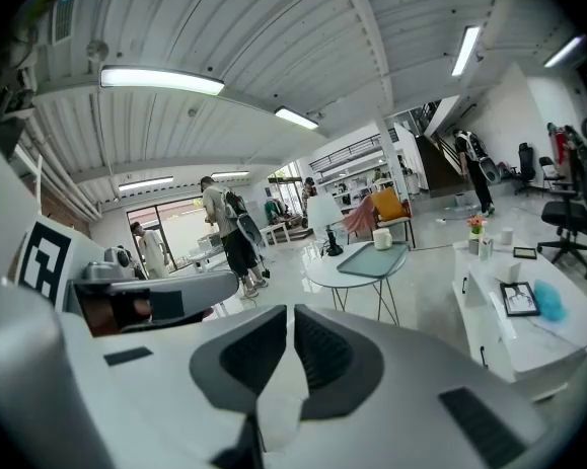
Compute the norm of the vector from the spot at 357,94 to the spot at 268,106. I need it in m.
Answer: 1.89 m.
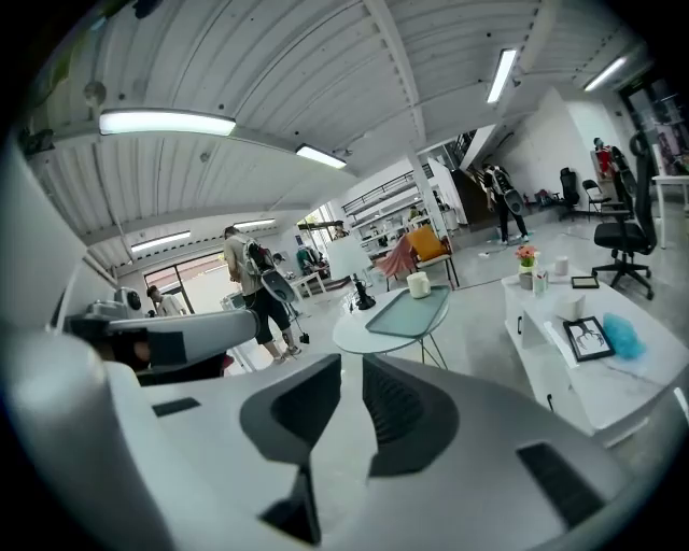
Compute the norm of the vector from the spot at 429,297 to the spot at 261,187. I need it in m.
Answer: 3.68 m.
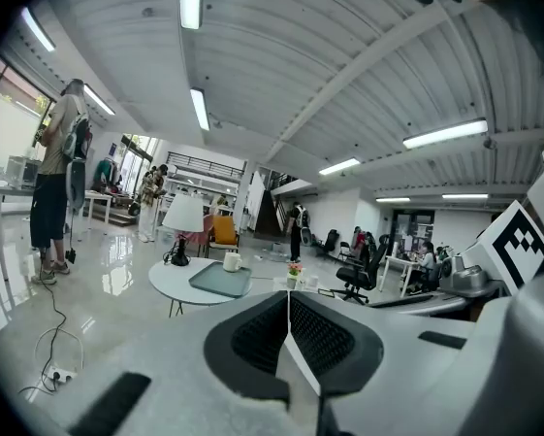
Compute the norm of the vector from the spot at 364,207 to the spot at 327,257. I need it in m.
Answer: 2.23 m.
